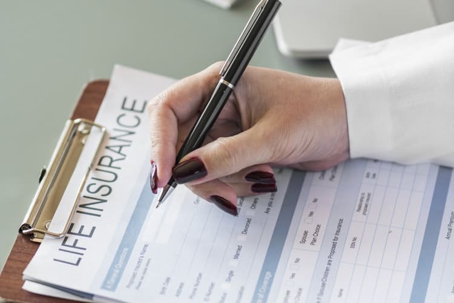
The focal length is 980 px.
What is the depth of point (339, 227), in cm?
75.2
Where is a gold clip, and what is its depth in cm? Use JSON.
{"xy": [59, 180], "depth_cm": 78.5}
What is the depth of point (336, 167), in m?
0.800
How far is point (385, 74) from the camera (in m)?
0.786
